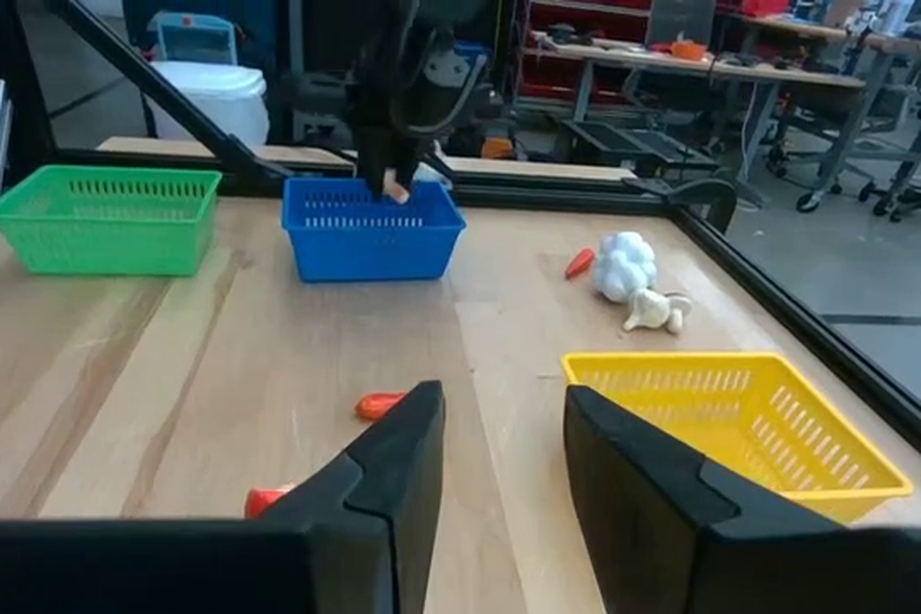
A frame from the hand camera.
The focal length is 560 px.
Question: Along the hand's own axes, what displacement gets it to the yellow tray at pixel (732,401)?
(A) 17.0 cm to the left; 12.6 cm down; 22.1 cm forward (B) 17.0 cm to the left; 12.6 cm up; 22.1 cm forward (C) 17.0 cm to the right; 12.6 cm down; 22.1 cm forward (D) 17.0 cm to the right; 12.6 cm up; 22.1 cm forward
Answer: (C) 17.0 cm to the right; 12.6 cm down; 22.1 cm forward

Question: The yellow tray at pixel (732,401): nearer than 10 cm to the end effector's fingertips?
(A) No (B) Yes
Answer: (A) No

